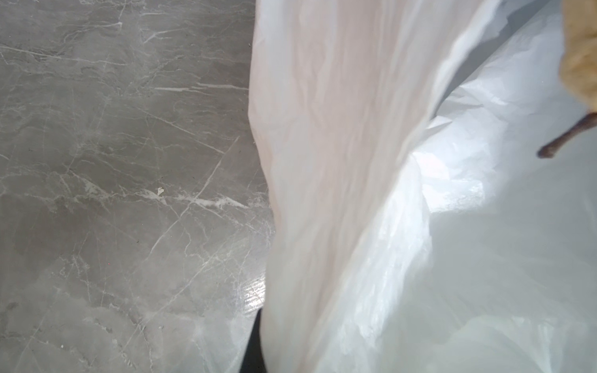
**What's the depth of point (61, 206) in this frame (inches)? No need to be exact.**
It's roughly 10 inches from the lens.

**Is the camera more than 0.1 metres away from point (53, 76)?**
yes

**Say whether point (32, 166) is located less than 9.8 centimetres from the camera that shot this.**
no

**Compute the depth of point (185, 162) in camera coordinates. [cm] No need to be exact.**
Approximately 24 centimetres.

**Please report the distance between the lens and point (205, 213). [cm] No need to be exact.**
That's 25 centimetres.

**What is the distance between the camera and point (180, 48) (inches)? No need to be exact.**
It's 9 inches away.

